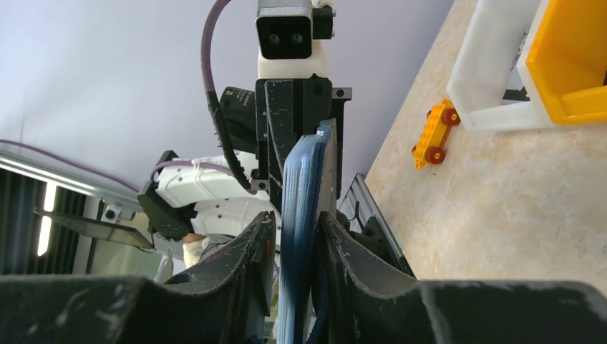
Operator: I'm trying to figure out if point (39,225) or point (586,56) is closer to the camera. Which?
Robot: point (586,56)
Operator: Give me the depth of point (3,183). In cm, please. Roughly is fine. Spell it out.
Robot: two hundred forty-nine centimetres
Operator: what is distance of point (559,213) to the camera
In cm, please. Roughly is fine. Spell it out.
Robot: twenty-eight centimetres
Operator: If you stretched a string from point (388,64) straight to point (386,24), how long would it be (cm)? Roughly is fine. Spell it out.
Robot: nine centimetres
Operator: Which of point (471,233) and point (388,64) is at the front, depth-wise?
Robot: point (471,233)
